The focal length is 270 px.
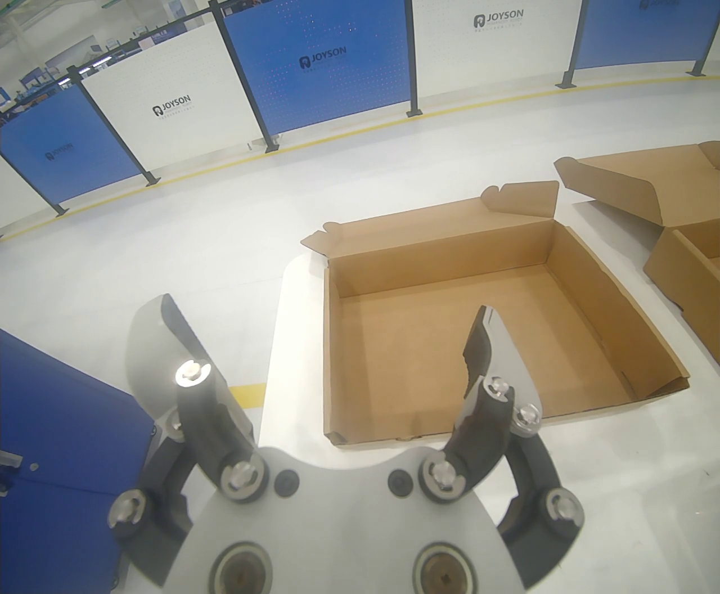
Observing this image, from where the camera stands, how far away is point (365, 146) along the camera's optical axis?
2432mm

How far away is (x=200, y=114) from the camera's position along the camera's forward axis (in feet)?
8.401

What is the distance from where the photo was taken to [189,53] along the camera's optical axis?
7.063ft

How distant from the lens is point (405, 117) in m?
2.670

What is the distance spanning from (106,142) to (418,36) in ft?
10.721

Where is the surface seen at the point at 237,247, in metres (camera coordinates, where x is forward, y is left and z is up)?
(1.866, 0.778, 0.343)

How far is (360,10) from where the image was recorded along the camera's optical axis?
1.991 m

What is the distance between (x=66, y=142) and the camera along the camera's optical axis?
8.524 ft

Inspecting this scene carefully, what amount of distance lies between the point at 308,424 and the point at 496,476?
0.642 feet

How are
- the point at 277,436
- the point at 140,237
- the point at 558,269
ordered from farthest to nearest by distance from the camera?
the point at 140,237 > the point at 558,269 > the point at 277,436

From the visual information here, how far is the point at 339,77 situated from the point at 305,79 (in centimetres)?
31.7

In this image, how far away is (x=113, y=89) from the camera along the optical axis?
2.292m

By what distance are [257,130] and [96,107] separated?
5.143ft

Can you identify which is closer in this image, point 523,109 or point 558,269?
point 558,269

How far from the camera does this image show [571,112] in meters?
2.095

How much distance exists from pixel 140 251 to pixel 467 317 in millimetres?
2591

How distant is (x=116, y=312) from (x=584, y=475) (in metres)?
2.276

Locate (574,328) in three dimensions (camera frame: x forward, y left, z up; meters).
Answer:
(0.309, -0.268, -0.038)

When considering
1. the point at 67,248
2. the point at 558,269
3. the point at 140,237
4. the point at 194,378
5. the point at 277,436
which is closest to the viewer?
the point at 194,378

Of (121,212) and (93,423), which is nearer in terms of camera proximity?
(93,423)

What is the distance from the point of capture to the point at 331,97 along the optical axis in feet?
8.315

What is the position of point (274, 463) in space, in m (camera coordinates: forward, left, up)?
(0.065, 0.018, -0.041)

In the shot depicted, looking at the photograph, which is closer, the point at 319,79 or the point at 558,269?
the point at 558,269
